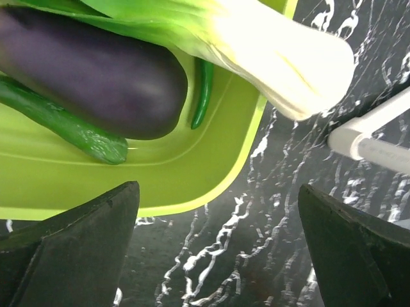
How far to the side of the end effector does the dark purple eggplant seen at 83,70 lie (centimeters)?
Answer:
8 centimeters left
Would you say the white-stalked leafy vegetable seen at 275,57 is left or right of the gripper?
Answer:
right
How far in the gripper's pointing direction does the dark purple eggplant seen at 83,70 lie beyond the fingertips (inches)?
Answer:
3 inches
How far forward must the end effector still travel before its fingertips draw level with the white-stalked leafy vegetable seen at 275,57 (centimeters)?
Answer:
7 centimeters
